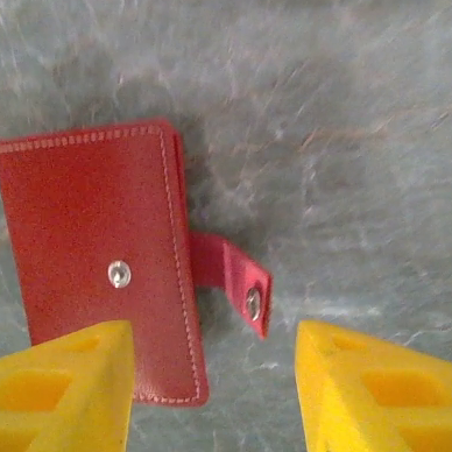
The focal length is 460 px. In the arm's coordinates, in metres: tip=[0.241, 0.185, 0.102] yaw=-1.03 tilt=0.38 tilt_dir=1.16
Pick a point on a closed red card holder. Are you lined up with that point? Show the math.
Closed red card holder: at (86, 244)
Going straight down, the gripper lands at: (264, 228)
Gap right in the picture ~ -0.063 m
Gap up in the picture ~ -0.004 m
Picture right, in the arm's axes = (cos(yaw), sin(yaw)) = (cos(-1.03), sin(-1.03)) = (0.515, -0.857)
Picture up, in the arm's axes = (-sin(yaw), cos(yaw)) = (0.857, 0.515)
Move = gap right * picture right + gap up * picture up = -0.063 * (0.515, -0.857) + (-0.004) * (0.857, 0.515) = (-0.036, 0.052) m
New position = tip + move = (0.241, 0.185) + (-0.036, 0.052) = (0.205, 0.237) m
Length of the move = sqrt((-0.036)**2 + 0.052**2) = 0.063 m
Lined up (within 0.02 m)? 0.063 >= 0.02, so no
